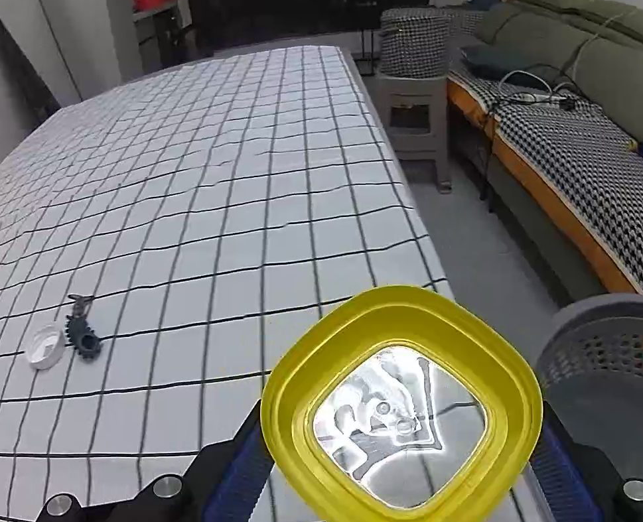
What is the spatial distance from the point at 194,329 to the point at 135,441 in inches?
3.41

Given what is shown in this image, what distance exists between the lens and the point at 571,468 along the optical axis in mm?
70

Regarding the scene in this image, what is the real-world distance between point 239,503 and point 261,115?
1.810 ft

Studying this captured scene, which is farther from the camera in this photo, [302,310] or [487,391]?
[302,310]

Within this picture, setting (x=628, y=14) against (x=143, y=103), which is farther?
(x=628, y=14)

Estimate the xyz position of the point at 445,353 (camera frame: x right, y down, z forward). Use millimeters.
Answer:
(39, 29, 122)

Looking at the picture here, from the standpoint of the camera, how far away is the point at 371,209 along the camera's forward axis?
1.125 ft

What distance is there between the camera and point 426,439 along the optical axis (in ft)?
0.612

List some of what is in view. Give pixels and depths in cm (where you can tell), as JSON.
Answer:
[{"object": "counter", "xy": [170, 203], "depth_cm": 40.1}, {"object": "yellow lid", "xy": [401, 422]}]

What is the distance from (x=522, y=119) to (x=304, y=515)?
52.09 inches

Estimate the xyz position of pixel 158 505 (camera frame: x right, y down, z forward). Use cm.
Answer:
(-3.7, 4.8, 6.9)

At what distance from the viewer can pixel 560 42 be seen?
1.594 metres

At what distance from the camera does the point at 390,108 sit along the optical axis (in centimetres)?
154.3

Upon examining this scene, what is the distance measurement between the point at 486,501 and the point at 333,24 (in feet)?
12.756

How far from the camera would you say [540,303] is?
3.805ft

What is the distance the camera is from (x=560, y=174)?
943 mm

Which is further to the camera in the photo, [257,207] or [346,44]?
[346,44]

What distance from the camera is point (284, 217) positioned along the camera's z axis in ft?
1.153
